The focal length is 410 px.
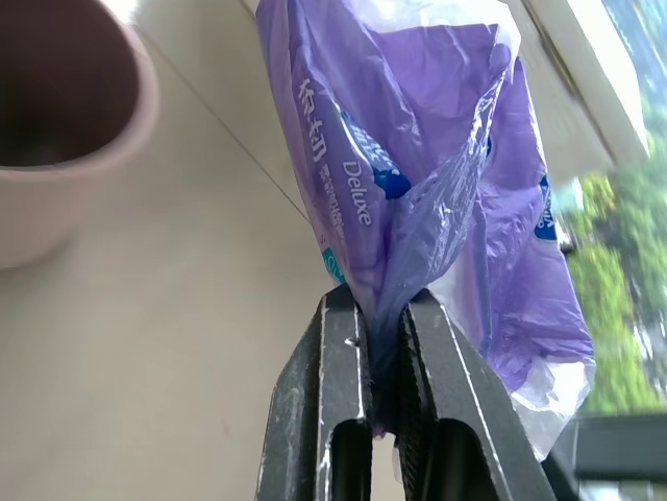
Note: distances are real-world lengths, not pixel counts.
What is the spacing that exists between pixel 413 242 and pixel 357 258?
0.011m

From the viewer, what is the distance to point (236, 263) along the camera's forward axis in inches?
9.95

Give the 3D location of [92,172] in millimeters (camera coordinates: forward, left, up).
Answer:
(126, 73, 24)

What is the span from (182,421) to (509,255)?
0.553ft

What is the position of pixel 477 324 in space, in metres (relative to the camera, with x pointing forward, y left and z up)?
(0.113, -0.041, -0.020)

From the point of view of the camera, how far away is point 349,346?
0.222 ft

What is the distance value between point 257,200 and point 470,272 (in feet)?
0.637

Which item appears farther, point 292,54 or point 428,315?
point 292,54

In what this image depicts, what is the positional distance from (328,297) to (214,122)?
23.7 centimetres

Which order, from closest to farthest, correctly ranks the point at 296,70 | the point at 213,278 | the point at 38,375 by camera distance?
1. the point at 296,70
2. the point at 38,375
3. the point at 213,278

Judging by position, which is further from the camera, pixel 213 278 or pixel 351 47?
pixel 213 278

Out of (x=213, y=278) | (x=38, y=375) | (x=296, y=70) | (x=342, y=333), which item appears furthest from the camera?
(x=213, y=278)

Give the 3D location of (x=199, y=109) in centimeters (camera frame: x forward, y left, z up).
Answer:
(27.7, 8.7, 9.5)

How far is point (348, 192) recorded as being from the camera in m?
0.086

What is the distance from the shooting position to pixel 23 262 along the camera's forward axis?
0.578ft

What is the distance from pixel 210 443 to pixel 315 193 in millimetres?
167

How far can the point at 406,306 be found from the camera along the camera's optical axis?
0.078m

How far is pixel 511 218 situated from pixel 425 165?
4.8cm

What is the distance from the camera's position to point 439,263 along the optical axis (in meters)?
0.082

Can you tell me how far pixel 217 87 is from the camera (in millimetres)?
295

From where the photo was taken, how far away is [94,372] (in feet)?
0.600

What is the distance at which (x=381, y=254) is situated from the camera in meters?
0.081
